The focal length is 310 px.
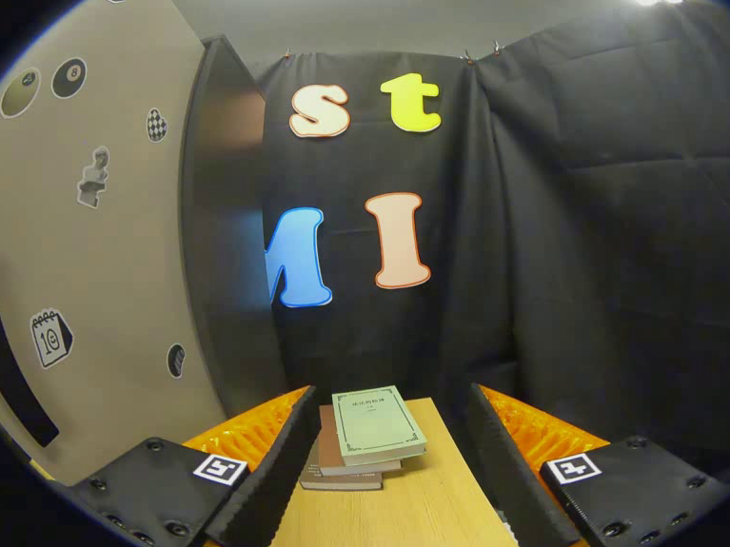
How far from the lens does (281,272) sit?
0.828 meters

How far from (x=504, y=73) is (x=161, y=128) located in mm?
963

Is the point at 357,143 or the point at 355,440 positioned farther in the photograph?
the point at 357,143

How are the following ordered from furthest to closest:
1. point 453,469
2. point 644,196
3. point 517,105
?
point 517,105 → point 453,469 → point 644,196

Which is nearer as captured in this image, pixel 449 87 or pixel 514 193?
pixel 514 193

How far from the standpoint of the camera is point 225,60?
0.338 meters

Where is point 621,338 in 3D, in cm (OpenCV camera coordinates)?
(55.5, 16.9, 47.9)

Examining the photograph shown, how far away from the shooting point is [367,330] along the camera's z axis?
0.876 meters

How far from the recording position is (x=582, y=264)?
1.857 ft

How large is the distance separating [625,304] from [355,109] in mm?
961

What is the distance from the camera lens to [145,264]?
0.260m

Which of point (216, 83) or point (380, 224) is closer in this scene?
point (216, 83)

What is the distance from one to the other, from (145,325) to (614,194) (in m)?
0.819

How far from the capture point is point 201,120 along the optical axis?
32.3 cm

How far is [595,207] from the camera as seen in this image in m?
0.514

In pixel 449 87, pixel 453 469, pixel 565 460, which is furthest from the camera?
pixel 449 87

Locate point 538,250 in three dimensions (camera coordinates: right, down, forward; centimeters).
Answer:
(43.3, -6.3, 67.4)

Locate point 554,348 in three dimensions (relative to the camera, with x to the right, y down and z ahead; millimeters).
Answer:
(467, 219, 634)

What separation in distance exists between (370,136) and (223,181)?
569mm

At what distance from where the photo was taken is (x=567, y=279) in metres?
0.603

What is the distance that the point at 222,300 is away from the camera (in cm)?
42.3

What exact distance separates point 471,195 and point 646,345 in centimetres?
67.4

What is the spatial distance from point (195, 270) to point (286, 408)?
294mm
